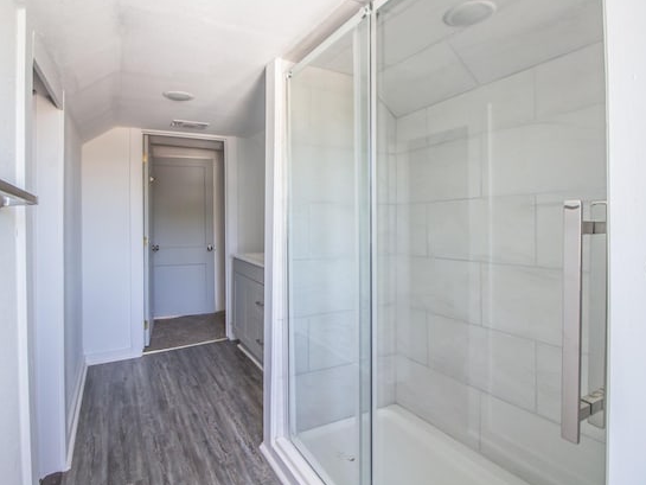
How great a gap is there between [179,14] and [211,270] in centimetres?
411

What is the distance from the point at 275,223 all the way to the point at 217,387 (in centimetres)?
166

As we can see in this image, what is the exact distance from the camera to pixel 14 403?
112 centimetres

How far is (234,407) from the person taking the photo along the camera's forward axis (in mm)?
2626

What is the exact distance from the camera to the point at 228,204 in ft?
13.1

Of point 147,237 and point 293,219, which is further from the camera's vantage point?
point 147,237

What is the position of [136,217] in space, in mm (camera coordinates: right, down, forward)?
(-1761, -237, 3507)

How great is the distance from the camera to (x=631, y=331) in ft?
1.71

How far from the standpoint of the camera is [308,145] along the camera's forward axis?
1983 mm

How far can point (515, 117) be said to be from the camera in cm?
166

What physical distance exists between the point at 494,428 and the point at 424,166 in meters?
1.36

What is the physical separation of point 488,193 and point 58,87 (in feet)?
7.09

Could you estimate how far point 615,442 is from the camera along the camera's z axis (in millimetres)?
550

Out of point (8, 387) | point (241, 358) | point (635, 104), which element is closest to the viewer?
point (635, 104)

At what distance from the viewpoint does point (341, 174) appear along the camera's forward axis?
1.84 meters

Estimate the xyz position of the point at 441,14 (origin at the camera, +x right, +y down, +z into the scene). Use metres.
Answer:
(0.49, -0.94, 1.53)

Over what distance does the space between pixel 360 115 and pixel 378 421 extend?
4.73 ft

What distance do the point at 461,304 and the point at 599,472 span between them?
32.5 inches

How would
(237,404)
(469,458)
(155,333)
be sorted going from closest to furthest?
(469,458), (237,404), (155,333)

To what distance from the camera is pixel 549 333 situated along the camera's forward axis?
156cm

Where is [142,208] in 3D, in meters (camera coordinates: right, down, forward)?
(-1.73, -0.33, 3.56)

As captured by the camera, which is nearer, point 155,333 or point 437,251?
point 437,251
